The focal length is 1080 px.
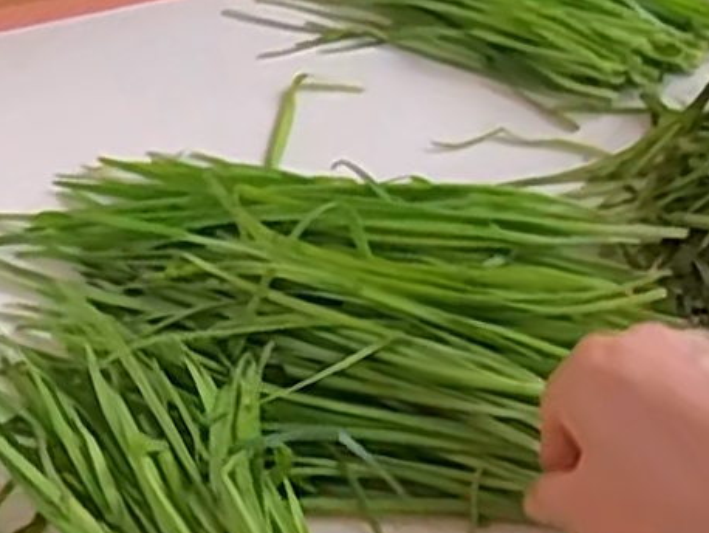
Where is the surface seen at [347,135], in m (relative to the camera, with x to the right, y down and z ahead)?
(-0.005, -0.078, 0.662)

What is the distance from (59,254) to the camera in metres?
0.597

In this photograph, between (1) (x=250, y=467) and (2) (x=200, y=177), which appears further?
(2) (x=200, y=177)

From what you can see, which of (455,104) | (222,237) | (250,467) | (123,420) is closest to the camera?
(250,467)

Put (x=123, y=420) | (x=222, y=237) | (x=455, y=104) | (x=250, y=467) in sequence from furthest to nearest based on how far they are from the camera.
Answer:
(x=455, y=104), (x=222, y=237), (x=123, y=420), (x=250, y=467)

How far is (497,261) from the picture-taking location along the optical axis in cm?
53.3

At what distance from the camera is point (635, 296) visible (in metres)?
0.479

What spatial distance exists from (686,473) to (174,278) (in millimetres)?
302

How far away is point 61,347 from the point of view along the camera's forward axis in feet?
1.766

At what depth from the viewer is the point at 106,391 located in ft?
1.608

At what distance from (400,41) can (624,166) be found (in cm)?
19.0

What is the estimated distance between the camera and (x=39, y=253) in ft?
1.971

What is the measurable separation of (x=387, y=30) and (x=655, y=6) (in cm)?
17.0

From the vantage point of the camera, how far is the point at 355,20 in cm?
74.5

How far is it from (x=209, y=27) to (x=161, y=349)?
0.335 meters

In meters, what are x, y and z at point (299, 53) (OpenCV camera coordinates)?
(-0.037, -0.140, 0.728)

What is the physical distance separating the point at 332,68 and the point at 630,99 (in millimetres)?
190

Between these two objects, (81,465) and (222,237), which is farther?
(222,237)

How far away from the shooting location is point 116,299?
0.557m

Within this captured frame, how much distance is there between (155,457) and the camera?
0.440 metres

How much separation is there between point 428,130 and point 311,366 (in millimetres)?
213

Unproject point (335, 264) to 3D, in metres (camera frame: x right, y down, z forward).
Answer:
(-0.009, -0.001, 0.511)

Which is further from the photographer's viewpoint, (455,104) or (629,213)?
(455,104)
